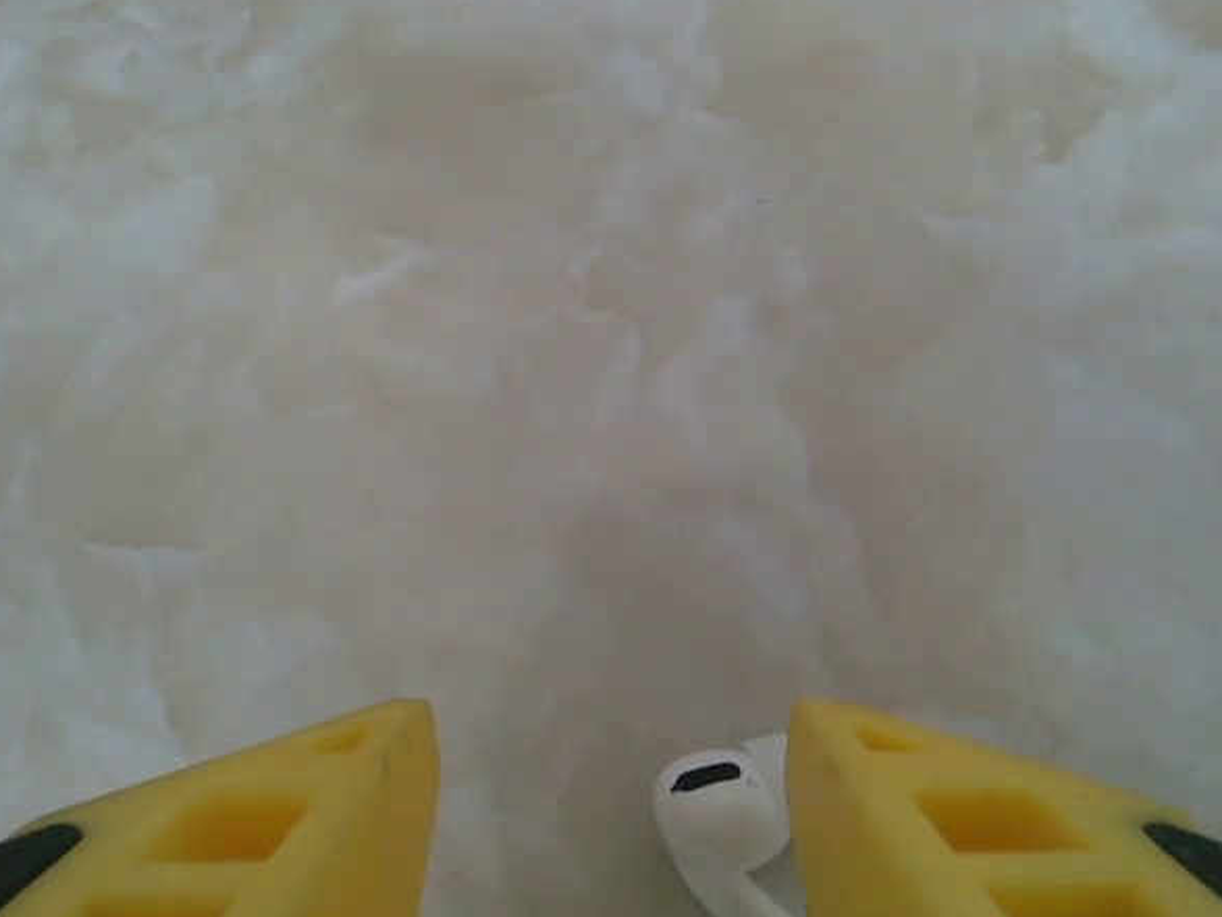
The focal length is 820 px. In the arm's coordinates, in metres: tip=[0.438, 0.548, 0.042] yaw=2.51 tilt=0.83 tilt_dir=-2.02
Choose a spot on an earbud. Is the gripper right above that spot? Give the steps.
Earbud: pixel (720, 801)
Going straight down, the gripper lands at: (645, 740)
Gap right in the image: about 0.011 m
Gap up in the image: about -0.008 m
Image right, in the arm's axes = (cos(yaw), sin(yaw)) = (cos(2.51), sin(2.51)) = (-0.807, 0.590)
Image up, in the arm's axes = (-sin(yaw), cos(yaw)) = (-0.590, -0.807)
Move = gap right * image right + gap up * image up = 0.011 * (-0.807, 0.590) + (-0.008) * (-0.590, -0.807) = (-0.004, 0.013) m
Target = tip + move = (0.438, 0.548) + (-0.004, 0.013) = (0.434, 0.561) m
Length of the move = sqrt((-0.004)^2 + 0.013^2) = 0.014 m
Lined up (within 0.02 m)? 0.014 < 0.02, so yes
